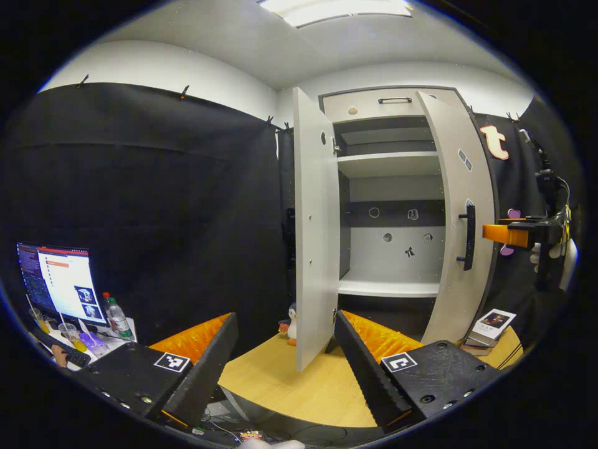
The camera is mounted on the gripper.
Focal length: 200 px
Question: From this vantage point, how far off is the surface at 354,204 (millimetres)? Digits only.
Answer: 809

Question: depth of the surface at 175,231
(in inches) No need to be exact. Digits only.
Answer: 30

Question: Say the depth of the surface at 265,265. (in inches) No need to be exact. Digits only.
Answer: 45

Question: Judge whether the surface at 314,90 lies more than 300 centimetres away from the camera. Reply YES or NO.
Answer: NO

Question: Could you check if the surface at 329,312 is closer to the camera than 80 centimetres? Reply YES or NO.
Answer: YES

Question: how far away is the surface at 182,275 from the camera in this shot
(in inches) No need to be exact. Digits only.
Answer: 30

